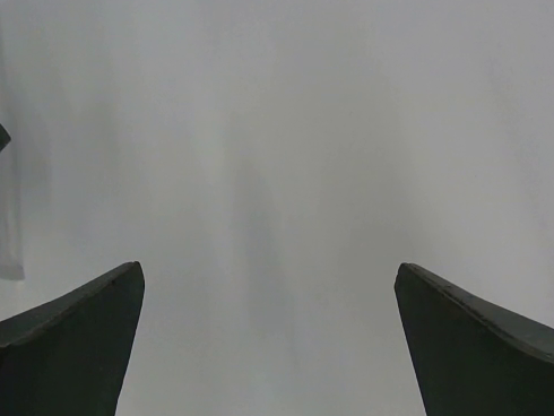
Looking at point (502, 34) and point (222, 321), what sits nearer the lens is point (222, 321).
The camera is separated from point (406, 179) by 382 mm.
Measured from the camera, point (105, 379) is 116 mm away.
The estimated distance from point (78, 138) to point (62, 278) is 132 mm.
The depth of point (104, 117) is 418 mm.
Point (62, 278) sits 379 mm from the camera.
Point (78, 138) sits 413 mm from the camera.
